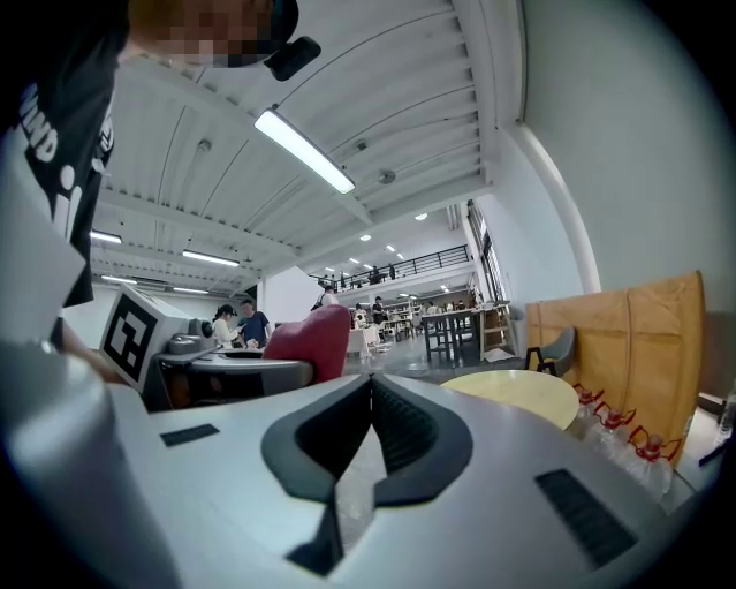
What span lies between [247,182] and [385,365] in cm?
362.8

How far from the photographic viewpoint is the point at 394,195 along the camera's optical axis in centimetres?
243.6

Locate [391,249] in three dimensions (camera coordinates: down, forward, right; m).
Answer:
(-1.434, 5.364, 0.734)

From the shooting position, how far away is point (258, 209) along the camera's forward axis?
7.345 ft

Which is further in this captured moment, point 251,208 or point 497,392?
point 251,208

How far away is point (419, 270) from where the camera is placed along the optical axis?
541.3 centimetres

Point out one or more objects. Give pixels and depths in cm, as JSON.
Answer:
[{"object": "pink cloth", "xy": [309, 344], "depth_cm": 16.2}]

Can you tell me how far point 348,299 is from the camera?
220.46 inches

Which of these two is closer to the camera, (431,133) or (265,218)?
(431,133)

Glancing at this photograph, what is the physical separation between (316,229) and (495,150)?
121.71 inches

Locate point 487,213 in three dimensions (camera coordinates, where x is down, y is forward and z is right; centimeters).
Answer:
(-148.9, 264.9, 223.8)

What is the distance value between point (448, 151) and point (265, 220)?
293.8cm

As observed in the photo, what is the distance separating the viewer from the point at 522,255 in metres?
1.689

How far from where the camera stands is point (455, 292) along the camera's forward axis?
17.451 feet

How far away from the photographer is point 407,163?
182.2 cm

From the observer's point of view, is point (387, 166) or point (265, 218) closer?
point (387, 166)

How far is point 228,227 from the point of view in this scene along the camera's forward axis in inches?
95.20

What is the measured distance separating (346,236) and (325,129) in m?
1.903
